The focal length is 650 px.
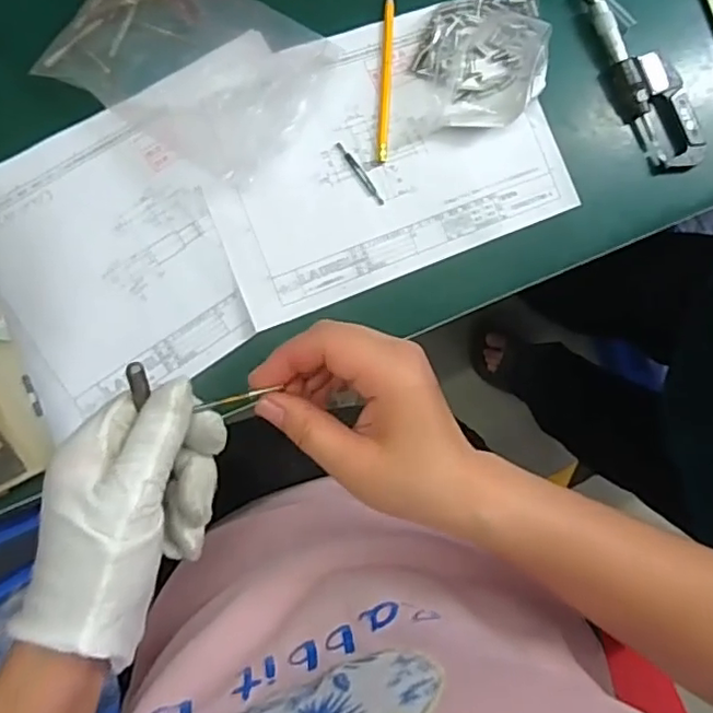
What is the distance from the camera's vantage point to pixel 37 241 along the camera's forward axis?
1.625 ft

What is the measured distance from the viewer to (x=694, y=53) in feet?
1.76

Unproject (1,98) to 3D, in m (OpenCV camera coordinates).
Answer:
(-0.267, -0.197, 0.482)

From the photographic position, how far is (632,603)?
319mm

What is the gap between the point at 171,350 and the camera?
510mm

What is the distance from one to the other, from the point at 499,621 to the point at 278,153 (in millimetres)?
358

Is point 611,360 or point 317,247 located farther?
point 611,360

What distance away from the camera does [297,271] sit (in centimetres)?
51.6

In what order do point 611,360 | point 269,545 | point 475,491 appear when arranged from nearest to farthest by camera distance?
point 475,491 < point 269,545 < point 611,360

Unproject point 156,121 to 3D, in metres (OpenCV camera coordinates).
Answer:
(-0.155, -0.185, 0.492)

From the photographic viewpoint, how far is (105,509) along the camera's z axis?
0.912ft

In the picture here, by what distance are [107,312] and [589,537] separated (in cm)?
37.0

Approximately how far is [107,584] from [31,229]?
323mm

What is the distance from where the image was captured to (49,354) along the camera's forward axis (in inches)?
19.79

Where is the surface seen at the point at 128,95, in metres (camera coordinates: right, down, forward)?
(-0.176, -0.205, 0.487)

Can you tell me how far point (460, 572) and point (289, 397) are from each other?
0.15 metres

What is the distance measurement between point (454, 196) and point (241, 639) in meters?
0.35

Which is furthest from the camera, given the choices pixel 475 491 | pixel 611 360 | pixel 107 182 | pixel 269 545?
pixel 611 360

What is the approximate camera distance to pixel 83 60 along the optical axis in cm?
48.2

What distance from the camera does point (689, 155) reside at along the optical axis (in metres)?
0.53

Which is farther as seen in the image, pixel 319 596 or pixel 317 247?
pixel 317 247

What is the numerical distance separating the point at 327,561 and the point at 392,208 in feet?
0.91
